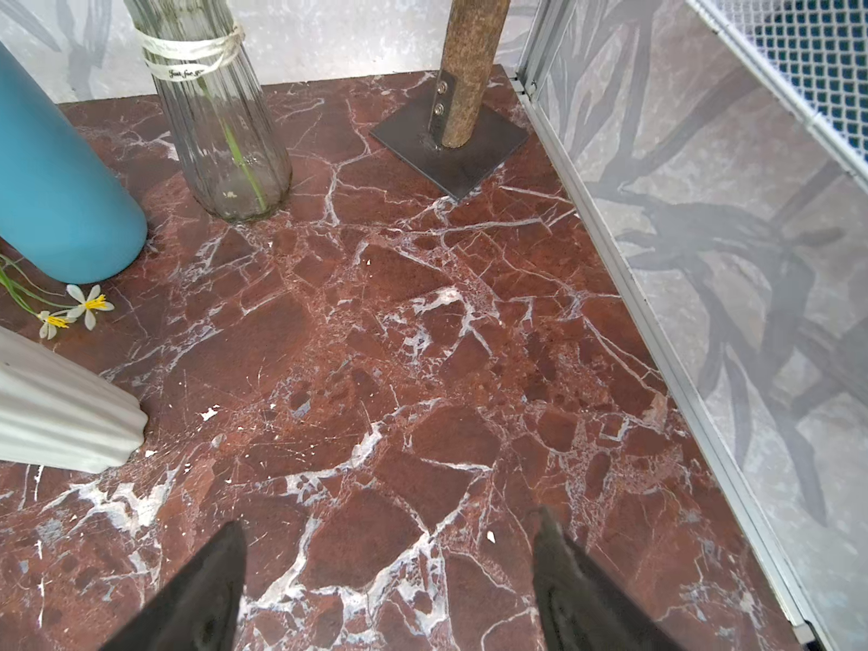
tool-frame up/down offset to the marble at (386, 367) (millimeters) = down by 91
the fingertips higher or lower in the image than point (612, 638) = higher
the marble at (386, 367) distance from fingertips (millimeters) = 239
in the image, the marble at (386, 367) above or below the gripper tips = above
